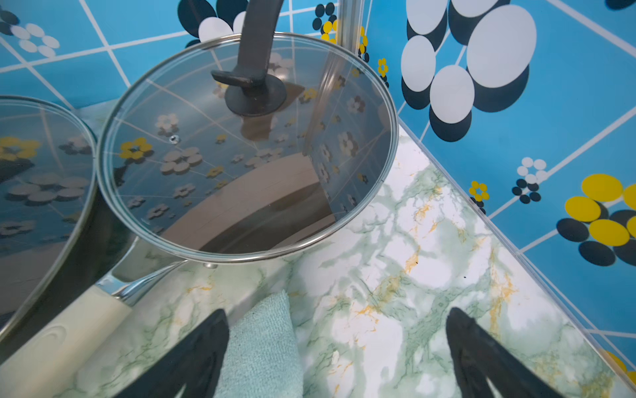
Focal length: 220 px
The distance from the camera to the surface at (529,243) is 31.0 cm.
The distance from the camera to the surface at (265,275) is 25.6 cm.
The distance from the camera to the surface at (557,72) is 22.8 cm.
The distance from the camera to the surface at (429,203) is 31.8 cm.
The distance from the camera to the surface at (144,294) is 16.9 cm.
The distance from the camera to the surface at (212,351) is 8.9 cm.
The surface at (66,281) sits 17.3 cm from the camera.
The actual distance between the surface at (529,243) and the surface at (66,281) is close to 50.3 cm.
